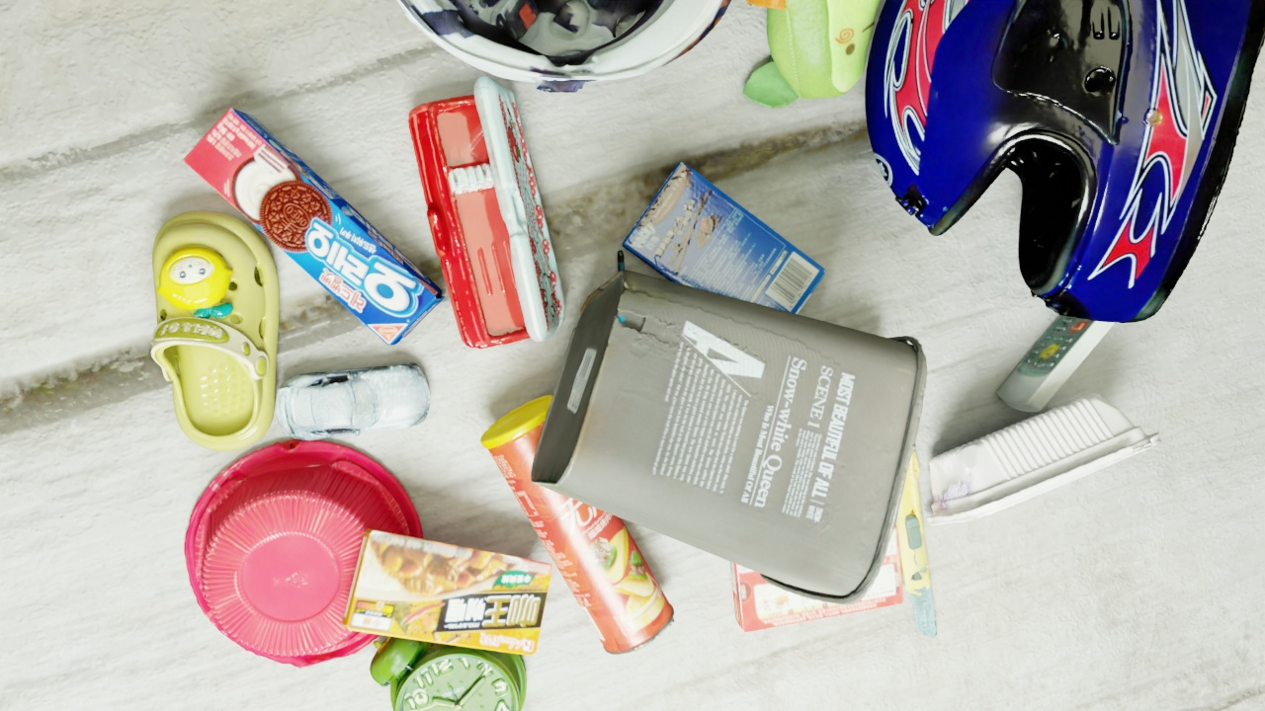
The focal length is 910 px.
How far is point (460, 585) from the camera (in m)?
0.702
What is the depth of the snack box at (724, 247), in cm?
76.9
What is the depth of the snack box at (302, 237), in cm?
70.6
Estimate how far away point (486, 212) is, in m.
0.654
